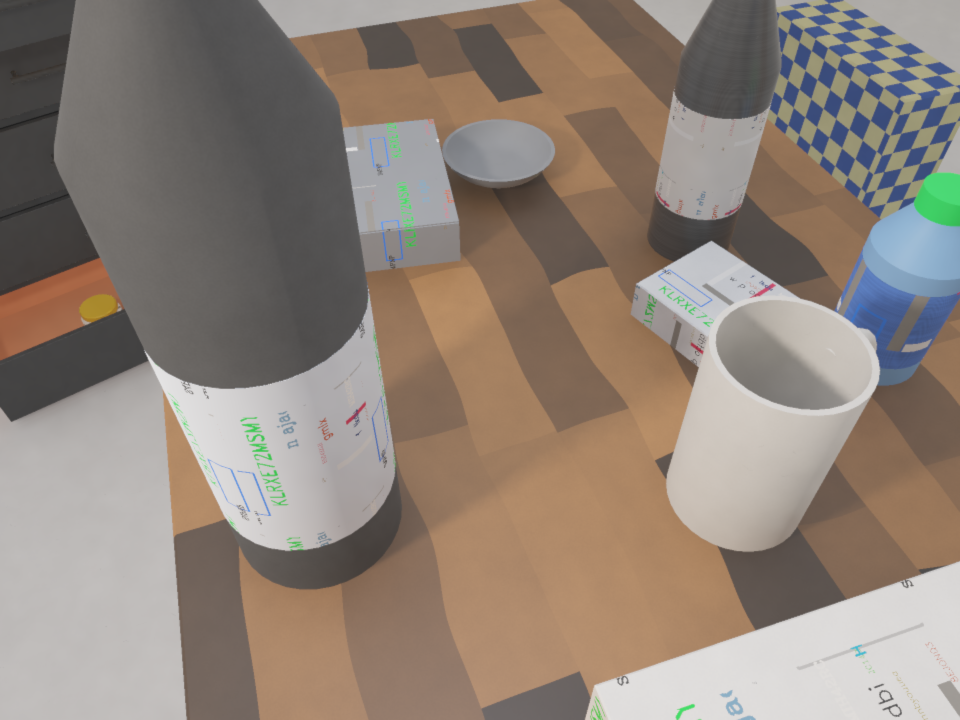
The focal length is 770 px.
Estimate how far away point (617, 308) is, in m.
0.521
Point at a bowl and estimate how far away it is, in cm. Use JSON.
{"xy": [498, 152], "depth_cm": 64.4}
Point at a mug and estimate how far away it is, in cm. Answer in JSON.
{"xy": [756, 442], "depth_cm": 33.5}
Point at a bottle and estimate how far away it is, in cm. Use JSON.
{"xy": [908, 277], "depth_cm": 41.5}
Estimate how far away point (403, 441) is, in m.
0.447
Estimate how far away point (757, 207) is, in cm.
59.5
